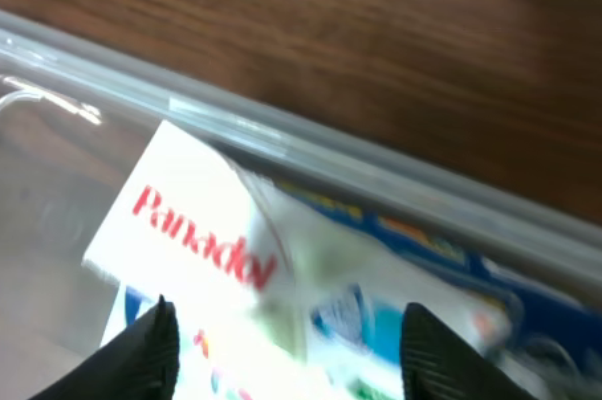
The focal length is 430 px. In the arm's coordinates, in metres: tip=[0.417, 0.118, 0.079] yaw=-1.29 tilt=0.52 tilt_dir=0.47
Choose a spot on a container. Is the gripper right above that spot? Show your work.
Container: pixel (17, 113)
Where the gripper would land: (301, 305)
Offset right in the image ~ -0.139 m
Offset up in the image ~ 0.073 m
Image right, in the arm's axes = (cos(yaw), sin(yaw)) = (cos(-1.29), sin(-1.29)) = (0.277, -0.961)
Image up, in the arm's axes = (-sin(yaw), cos(yaw)) = (0.961, 0.277)
Move = offset right * image right + offset up * image up = -0.139 * (0.277, -0.961) + 0.073 * (0.961, 0.277) = (0.032, 0.154) m
New position = tip + move = (0.417, 0.118) + (0.032, 0.154) = (0.449, 0.272) m
Distance to move = sqrt(0.032**2 + 0.154**2) = 0.157 m
Lined up (within 0.02 m)? 0.157 >= 0.02, so no
